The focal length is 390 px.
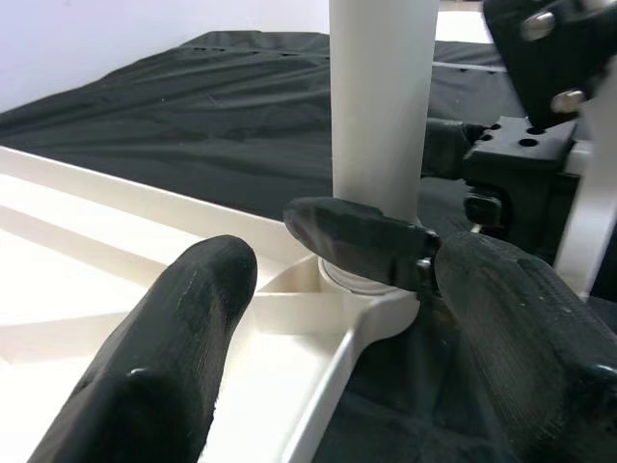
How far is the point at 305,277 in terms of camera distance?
0.180m

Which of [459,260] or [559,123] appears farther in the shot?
[559,123]

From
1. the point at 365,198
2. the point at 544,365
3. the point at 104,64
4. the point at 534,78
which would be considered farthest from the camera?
the point at 104,64

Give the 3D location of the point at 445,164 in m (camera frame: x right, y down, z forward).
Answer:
(0.054, -0.027, 0.160)

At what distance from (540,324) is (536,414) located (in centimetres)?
1.4

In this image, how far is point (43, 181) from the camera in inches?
11.22

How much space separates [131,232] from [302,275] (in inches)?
4.57

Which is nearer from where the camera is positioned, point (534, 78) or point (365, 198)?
point (534, 78)

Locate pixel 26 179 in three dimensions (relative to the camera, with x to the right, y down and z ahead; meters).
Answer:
(-0.217, -0.038, 0.297)

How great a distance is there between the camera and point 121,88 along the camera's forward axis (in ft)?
1.540

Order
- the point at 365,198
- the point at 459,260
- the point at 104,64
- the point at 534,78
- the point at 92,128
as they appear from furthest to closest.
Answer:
the point at 104,64 > the point at 92,128 > the point at 365,198 > the point at 534,78 > the point at 459,260

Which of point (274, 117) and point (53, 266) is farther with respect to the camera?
point (274, 117)

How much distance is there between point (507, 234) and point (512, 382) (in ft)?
0.269

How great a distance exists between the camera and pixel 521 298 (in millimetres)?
67

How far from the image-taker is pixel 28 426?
0.155 metres

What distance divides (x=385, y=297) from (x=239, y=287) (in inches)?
3.15

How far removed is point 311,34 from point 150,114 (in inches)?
13.06

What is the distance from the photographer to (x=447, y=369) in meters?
0.169

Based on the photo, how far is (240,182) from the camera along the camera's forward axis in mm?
284

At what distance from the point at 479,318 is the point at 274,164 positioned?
0.804 feet

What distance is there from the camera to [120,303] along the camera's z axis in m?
0.205

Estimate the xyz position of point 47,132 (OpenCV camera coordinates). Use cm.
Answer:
(-25.8, -9.5, 38.1)

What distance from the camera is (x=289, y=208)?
0.502 ft
